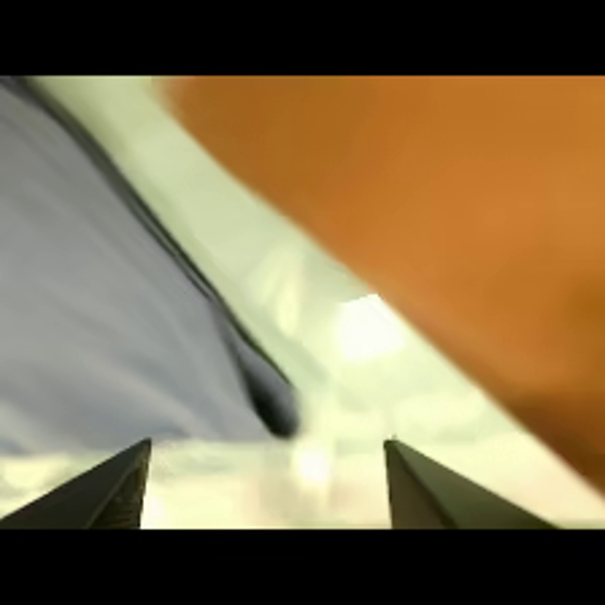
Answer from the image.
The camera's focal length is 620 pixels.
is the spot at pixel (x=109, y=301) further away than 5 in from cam Yes
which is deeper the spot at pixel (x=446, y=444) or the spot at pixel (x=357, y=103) The spot at pixel (x=446, y=444)
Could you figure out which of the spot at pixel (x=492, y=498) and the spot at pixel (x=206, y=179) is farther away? The spot at pixel (x=206, y=179)
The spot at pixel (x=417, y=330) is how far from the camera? 8.6 in
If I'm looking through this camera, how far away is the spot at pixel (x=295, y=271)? 8.6 in
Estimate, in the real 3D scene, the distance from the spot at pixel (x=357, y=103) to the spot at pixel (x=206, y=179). 2.3 in
